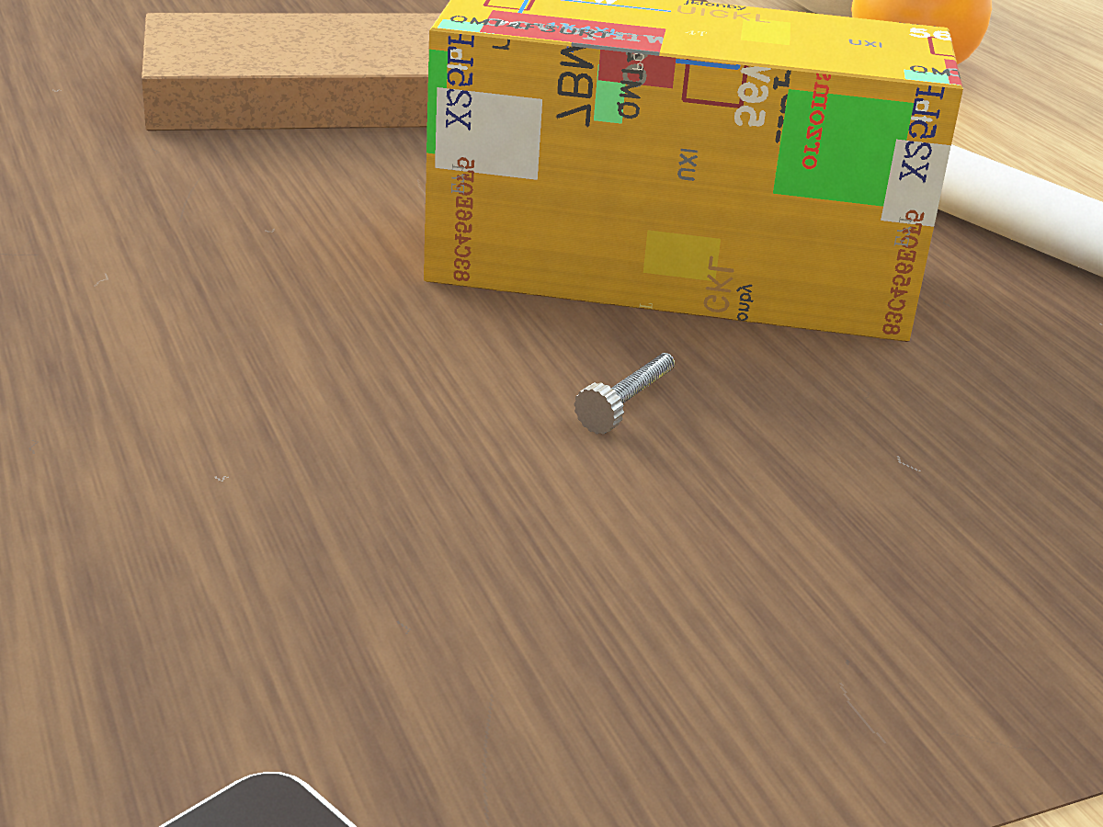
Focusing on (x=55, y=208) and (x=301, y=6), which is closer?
(x=55, y=208)

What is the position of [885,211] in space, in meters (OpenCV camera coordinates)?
(0.105, -0.064, 0.487)

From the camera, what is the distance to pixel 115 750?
13.00 inches

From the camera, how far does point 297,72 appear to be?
2.051 feet

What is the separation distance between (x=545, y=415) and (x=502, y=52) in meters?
0.12

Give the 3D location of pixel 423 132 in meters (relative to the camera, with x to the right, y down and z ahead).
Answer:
(-0.053, -0.116, 0.639)

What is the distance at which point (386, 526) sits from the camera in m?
0.41

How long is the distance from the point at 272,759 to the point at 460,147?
232 millimetres

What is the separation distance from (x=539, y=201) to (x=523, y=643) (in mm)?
183

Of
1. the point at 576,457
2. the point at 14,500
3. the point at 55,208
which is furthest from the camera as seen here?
the point at 55,208

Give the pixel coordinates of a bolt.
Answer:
(608, 403)

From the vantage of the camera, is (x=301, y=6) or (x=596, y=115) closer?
(x=596, y=115)

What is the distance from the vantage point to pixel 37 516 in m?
0.40

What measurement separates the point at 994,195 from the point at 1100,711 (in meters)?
0.26

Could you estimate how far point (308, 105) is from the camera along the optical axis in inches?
24.75

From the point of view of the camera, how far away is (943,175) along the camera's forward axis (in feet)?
1.57

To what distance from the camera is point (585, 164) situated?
1.620 feet

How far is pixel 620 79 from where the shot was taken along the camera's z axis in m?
0.48
